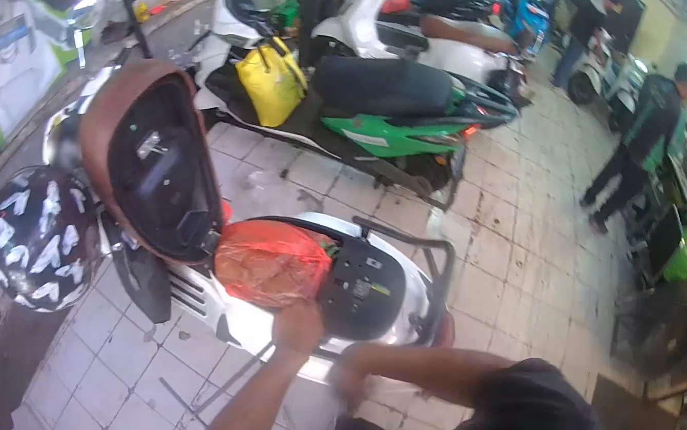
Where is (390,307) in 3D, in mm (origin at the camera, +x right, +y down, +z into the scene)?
(122, 227, 758)

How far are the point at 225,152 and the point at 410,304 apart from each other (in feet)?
5.152

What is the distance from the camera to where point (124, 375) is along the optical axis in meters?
1.157

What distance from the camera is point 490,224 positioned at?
193.9 cm

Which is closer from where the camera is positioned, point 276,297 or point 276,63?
point 276,297

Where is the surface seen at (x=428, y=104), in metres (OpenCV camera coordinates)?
(0.385, -0.481, 1.295)

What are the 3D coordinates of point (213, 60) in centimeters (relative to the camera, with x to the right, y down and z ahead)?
(-60.8, -77.9, 133.5)

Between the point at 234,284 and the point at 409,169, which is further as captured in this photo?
the point at 409,169

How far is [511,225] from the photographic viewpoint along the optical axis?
197.0 centimetres

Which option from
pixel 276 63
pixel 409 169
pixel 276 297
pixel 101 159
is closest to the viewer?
pixel 101 159

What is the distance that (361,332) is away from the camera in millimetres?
731

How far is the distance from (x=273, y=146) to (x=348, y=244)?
51.07 inches

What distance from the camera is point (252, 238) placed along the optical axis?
814 millimetres

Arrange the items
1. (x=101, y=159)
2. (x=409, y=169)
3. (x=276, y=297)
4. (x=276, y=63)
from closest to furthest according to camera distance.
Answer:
(x=101, y=159)
(x=276, y=297)
(x=276, y=63)
(x=409, y=169)

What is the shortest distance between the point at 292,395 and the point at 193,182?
43.87 inches

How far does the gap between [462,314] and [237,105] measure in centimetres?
167.4

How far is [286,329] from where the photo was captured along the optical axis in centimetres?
50.9

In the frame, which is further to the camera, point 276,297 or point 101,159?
point 276,297

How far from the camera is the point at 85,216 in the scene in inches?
16.37

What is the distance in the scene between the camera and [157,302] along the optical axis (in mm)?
911

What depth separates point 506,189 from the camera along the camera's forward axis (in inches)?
87.80

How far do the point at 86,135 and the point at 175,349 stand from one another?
124.8 cm

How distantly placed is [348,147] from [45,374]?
2.177m
